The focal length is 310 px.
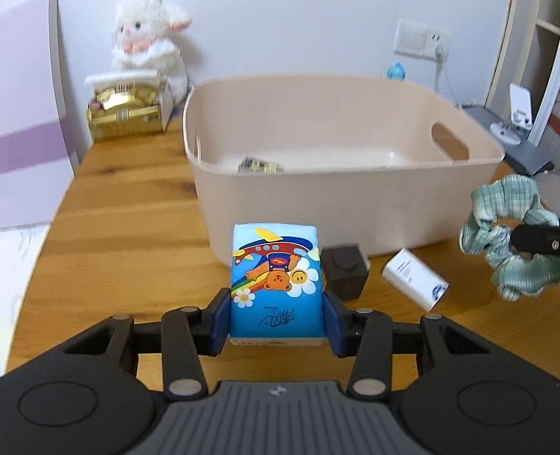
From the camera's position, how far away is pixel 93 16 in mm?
462

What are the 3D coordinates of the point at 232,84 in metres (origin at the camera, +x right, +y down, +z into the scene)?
(-0.053, -0.161, 0.328)

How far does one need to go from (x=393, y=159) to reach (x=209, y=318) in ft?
1.258

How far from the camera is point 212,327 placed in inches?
4.15

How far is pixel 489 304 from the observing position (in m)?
0.257

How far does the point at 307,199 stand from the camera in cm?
21.0

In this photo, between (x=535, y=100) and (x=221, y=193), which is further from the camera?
(x=535, y=100)

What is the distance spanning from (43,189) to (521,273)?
2.765ft

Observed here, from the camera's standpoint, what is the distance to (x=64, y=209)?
1.085 feet

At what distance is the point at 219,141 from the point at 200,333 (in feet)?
0.988

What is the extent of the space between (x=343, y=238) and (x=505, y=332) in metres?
0.191

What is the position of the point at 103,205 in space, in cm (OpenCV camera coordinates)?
(-21.4, -2.6, 33.7)

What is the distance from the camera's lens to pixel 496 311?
25.1cm

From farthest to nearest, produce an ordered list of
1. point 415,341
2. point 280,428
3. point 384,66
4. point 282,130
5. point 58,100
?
point 384,66, point 58,100, point 282,130, point 415,341, point 280,428

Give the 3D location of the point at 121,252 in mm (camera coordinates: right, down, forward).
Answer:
(-160, 26, 288)

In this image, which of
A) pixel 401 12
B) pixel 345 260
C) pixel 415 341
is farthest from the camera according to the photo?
pixel 401 12

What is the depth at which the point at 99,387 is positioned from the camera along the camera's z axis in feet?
0.177

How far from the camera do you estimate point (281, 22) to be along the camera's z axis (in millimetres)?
574

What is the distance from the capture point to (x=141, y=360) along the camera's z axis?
212 millimetres

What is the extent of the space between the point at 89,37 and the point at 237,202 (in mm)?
616

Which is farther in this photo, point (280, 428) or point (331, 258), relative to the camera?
point (331, 258)

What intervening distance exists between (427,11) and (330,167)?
58.5 centimetres
